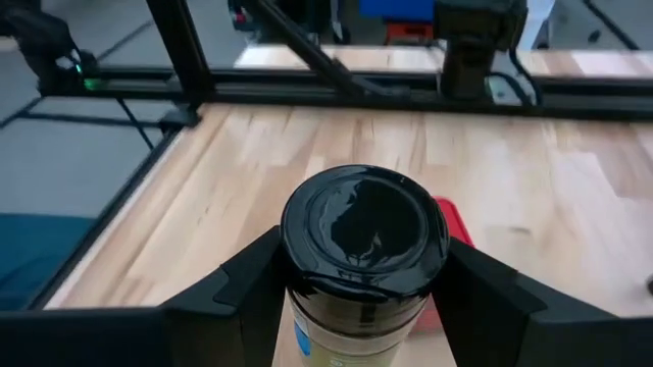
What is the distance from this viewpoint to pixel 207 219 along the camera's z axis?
334mm

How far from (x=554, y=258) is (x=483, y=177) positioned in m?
0.103

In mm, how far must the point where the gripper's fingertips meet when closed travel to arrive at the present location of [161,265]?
257

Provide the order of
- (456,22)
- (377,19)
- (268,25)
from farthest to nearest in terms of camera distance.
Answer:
(377,19), (268,25), (456,22)

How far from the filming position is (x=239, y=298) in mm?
61

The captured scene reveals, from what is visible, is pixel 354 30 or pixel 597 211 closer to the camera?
pixel 597 211

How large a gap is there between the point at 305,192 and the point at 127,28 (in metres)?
3.576

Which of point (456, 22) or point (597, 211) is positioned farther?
point (456, 22)

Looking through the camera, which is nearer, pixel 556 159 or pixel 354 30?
pixel 556 159

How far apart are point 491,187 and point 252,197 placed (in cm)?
24.8

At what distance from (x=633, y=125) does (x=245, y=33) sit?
2591 mm

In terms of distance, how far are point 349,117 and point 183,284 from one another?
27.9cm

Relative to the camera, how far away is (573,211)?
0.309 m

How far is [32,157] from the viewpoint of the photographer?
168.7 cm

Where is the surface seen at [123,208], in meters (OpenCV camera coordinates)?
(-0.219, 0.024, 0.353)

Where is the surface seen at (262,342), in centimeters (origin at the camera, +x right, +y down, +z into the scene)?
(-1.5, 3.6, 7.6)

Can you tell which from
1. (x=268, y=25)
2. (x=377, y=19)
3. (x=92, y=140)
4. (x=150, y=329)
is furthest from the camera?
(x=377, y=19)

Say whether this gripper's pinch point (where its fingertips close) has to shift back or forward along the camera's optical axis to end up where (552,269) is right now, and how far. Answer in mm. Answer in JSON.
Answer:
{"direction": "forward", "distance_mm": 162}

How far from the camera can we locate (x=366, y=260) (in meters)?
0.078

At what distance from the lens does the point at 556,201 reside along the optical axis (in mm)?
319

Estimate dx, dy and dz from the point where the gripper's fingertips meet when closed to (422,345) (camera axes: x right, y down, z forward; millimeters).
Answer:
(59, 97, 129)

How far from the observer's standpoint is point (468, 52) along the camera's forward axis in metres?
0.371

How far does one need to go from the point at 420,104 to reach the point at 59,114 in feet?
7.673

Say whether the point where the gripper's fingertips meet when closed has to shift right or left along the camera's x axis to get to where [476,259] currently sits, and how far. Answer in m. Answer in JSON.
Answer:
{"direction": "right", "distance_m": 0.027}

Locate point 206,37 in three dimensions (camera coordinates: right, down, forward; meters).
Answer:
(-0.939, -1.158, 2.548)

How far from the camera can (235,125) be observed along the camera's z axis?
1.452 ft

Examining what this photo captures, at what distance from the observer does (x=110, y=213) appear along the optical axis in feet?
1.145
